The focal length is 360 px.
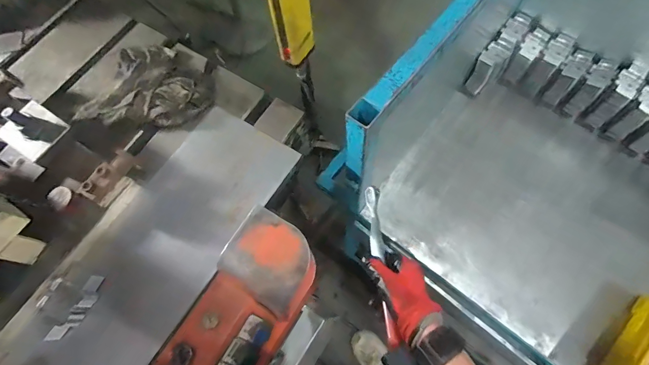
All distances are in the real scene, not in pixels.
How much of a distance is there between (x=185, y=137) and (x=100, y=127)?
151 millimetres

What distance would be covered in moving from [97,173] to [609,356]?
100.3 centimetres

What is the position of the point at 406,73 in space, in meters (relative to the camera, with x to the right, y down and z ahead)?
(0.120, -0.160, 0.528)

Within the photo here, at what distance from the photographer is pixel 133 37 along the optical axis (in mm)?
745

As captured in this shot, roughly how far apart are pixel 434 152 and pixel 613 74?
1.401 ft

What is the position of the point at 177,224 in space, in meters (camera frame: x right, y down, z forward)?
(-0.242, 0.070, 0.595)

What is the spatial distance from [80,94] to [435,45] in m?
0.671

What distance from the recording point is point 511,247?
2.695 ft

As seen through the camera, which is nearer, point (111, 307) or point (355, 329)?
point (111, 307)

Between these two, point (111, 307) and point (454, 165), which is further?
point (454, 165)

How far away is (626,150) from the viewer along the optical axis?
889 millimetres

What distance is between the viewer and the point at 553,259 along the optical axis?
0.802 m

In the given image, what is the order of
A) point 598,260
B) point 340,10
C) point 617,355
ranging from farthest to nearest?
point 340,10 → point 598,260 → point 617,355

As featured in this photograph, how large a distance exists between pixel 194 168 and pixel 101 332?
28.4 centimetres

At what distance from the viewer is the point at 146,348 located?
0.527 meters

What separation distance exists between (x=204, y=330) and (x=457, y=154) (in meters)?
0.692

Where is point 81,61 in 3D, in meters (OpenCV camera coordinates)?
(-0.496, -0.248, 0.736)

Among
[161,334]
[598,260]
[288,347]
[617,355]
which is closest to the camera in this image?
[161,334]

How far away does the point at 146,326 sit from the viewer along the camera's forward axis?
53.8 centimetres

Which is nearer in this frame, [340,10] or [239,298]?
[239,298]

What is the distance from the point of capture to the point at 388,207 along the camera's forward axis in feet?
2.848

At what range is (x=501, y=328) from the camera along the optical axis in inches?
29.96

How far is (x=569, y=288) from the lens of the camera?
77.7 cm
